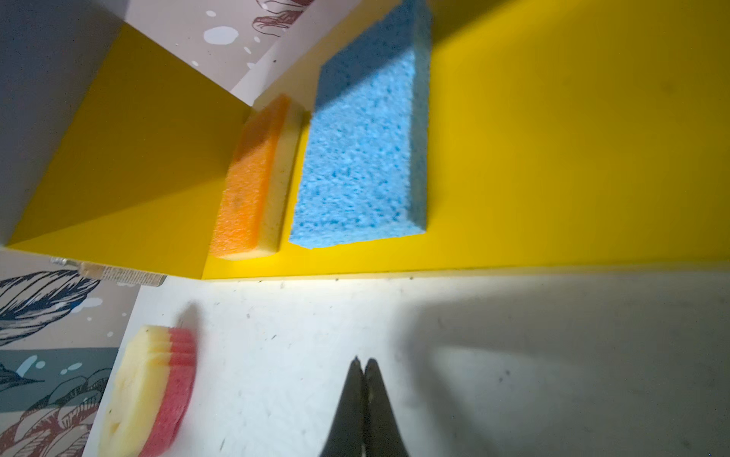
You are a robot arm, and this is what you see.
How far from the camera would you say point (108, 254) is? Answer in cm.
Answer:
20.5
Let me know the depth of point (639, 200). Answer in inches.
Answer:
2.6
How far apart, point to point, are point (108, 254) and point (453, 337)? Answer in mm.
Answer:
263
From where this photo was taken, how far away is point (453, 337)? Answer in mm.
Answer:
98
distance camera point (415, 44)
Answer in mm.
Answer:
121
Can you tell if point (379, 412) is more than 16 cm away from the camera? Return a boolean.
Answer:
false
